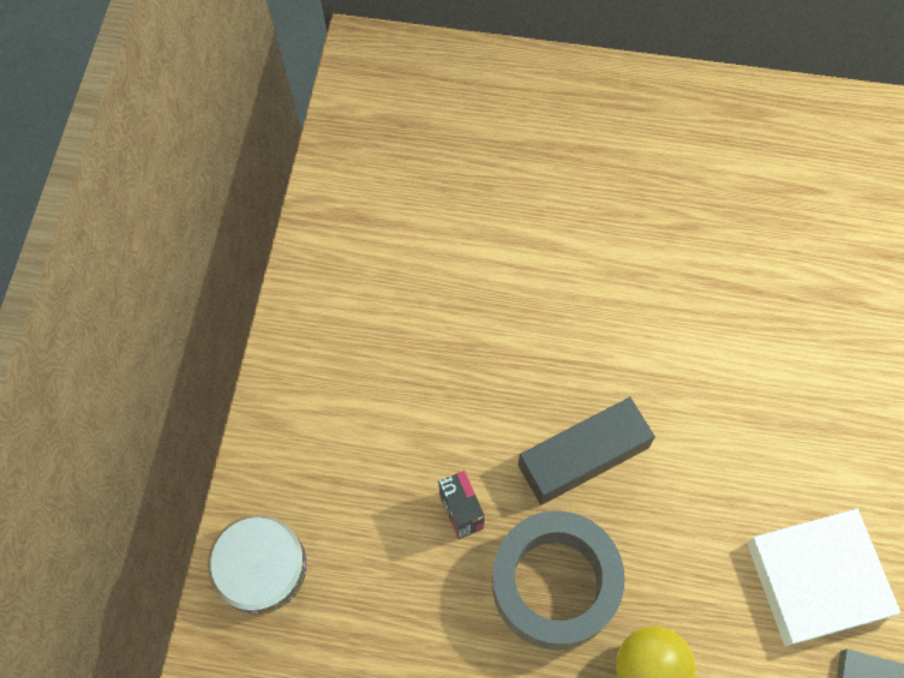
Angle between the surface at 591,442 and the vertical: 90 degrees
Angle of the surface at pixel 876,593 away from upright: 90 degrees
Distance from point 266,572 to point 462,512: 0.18 m
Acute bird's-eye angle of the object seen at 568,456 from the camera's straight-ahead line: 65 degrees
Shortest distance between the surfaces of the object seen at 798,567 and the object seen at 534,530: 0.12 m
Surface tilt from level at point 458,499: 0 degrees
